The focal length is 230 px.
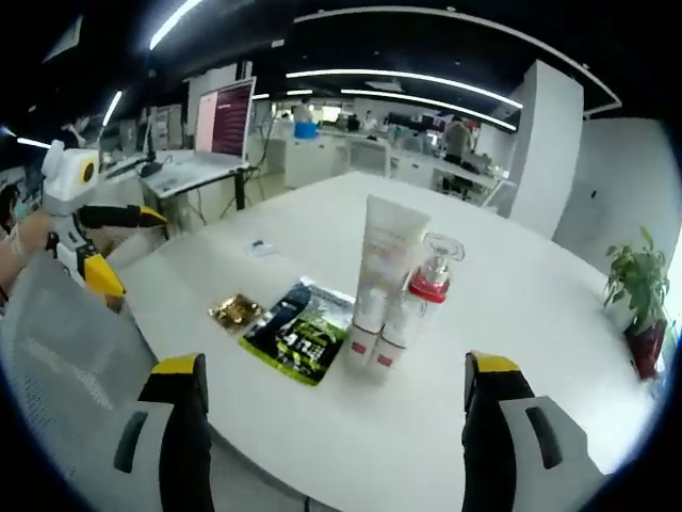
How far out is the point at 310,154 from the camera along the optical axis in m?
2.590

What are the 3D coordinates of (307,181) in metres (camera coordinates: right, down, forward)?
(-0.385, -0.985, 2.803)

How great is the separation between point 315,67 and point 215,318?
18.494ft

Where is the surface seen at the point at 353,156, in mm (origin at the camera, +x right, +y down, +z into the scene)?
(154, -976, 2018)

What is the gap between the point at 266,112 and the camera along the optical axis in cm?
443.6

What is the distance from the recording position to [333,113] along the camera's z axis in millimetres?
4741

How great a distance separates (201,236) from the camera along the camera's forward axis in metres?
0.468

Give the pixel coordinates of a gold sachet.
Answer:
(236, 310)

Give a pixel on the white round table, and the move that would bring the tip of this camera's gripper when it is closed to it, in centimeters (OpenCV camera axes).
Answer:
[512,309], offset (34.4, 5.0, 22.2)

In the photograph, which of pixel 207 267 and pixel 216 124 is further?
pixel 216 124

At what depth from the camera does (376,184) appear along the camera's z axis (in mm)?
999

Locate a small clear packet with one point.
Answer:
(261,249)

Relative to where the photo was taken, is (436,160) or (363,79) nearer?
(436,160)

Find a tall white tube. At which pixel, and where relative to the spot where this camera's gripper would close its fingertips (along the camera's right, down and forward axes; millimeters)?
(384,262), offset (32, -51, 77)

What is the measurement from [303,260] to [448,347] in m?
0.294

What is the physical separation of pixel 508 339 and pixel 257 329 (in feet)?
1.318

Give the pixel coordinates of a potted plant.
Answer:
(637, 293)

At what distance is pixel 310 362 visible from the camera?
24.7 centimetres

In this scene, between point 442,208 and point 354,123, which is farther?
point 354,123

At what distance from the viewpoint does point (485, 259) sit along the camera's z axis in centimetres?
50.7

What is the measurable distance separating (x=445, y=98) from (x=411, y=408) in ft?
19.322

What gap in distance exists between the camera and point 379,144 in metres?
1.763

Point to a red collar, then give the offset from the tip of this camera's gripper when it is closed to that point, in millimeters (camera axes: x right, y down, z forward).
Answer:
(427, 290), offset (68, -27, 57)
